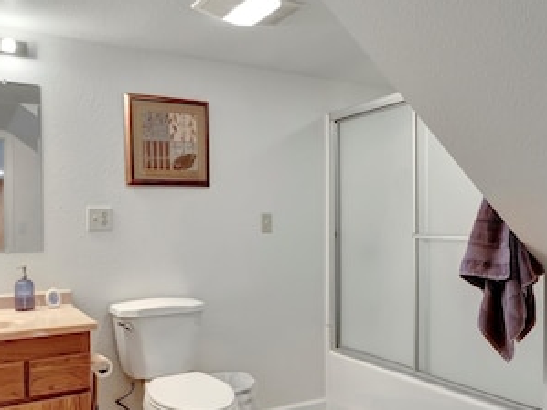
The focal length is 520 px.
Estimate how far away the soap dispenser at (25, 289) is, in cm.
233.5
